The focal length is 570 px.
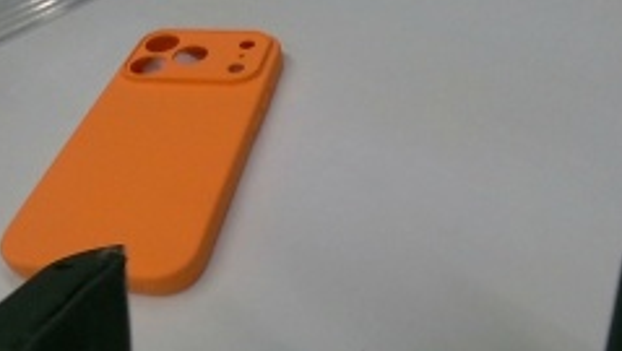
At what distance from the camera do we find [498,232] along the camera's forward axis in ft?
0.653

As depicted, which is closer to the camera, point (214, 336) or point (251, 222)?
point (214, 336)

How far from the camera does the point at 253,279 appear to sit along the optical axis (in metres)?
0.193

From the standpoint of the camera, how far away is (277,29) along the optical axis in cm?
31.5

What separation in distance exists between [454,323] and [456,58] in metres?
0.152

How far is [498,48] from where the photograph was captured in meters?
0.285

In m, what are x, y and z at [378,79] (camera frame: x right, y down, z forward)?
(0.032, -0.045, 0.274)

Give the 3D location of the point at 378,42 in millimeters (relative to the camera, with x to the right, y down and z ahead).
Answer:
(35, -67, 297)

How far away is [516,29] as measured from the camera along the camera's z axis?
29.5cm

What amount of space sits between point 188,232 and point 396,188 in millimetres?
81

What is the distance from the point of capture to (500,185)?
8.50 inches

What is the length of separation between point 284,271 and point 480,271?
66mm

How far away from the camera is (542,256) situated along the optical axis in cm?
19.1

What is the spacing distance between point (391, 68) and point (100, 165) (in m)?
0.142

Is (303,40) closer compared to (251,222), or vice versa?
(251,222)

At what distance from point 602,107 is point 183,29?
0.658 feet

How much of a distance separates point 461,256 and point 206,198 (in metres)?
0.093

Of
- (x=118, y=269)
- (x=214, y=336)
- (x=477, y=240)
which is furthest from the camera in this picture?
(x=477, y=240)

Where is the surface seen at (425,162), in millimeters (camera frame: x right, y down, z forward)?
(46, -5, 229)

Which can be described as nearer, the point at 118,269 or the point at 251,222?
the point at 118,269

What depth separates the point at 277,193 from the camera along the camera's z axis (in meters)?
0.222

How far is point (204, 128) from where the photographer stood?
9.30 inches

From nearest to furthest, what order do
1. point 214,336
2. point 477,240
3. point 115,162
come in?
point 214,336 < point 477,240 < point 115,162
